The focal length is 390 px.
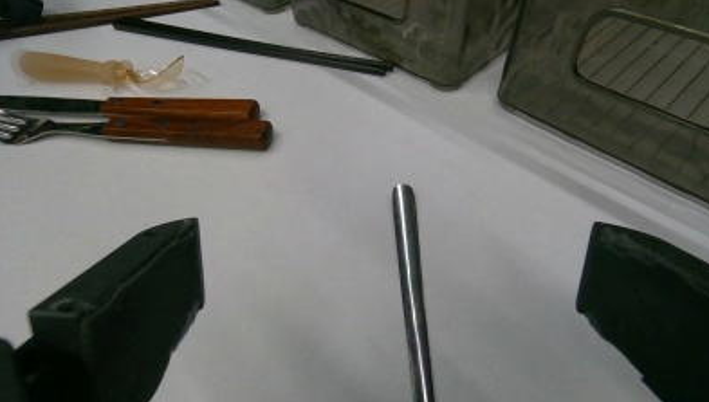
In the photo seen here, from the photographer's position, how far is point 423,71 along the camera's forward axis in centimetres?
23.0

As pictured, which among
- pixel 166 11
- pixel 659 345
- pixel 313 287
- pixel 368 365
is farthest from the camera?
pixel 166 11

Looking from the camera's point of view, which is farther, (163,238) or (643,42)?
(643,42)

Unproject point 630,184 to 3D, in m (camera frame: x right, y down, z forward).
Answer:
(0.121, -0.007, 0.172)

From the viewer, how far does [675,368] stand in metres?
0.069

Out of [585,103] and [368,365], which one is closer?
[368,365]

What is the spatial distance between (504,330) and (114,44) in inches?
13.14

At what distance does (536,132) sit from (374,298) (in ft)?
0.397

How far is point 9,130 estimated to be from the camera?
0.231 m

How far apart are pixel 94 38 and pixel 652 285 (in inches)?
15.07

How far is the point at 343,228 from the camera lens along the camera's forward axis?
170 mm

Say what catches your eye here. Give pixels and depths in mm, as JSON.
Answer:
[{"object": "slim metal chopstick", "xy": [406, 274], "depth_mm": 153}]

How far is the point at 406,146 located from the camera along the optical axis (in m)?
0.198

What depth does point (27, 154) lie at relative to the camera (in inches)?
8.72

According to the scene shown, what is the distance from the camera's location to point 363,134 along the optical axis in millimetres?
208

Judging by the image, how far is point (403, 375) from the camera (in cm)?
12.9

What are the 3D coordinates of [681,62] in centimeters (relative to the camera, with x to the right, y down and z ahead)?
(18.6, -7.9, 22.5)

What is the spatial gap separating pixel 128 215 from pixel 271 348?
0.102 m
